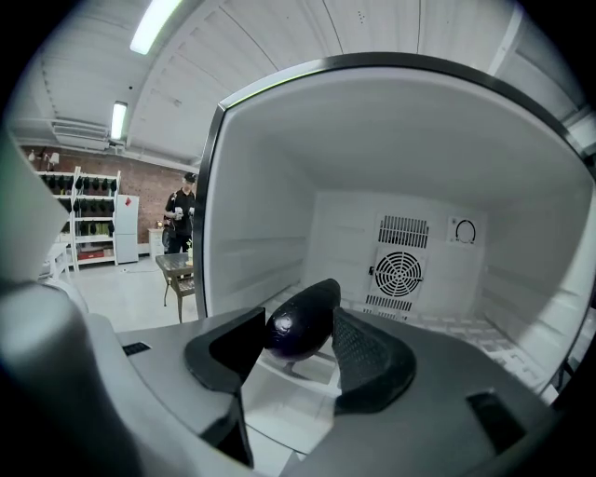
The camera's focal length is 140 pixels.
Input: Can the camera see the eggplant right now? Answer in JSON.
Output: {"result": true}
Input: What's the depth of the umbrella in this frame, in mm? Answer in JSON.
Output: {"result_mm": null}
